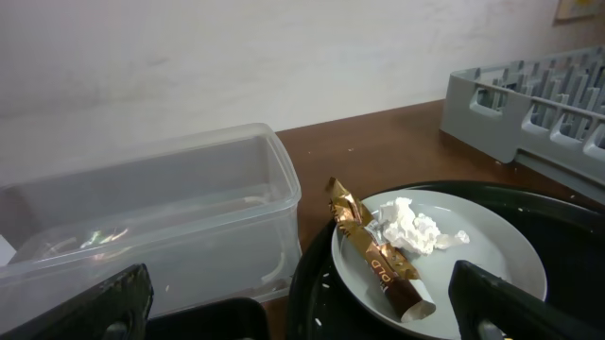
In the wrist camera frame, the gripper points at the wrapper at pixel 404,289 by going down.
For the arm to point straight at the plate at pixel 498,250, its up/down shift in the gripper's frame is 0.137 m down.
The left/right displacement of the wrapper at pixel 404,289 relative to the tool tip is 0.085 m right.
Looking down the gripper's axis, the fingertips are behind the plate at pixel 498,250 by 0.172 m.
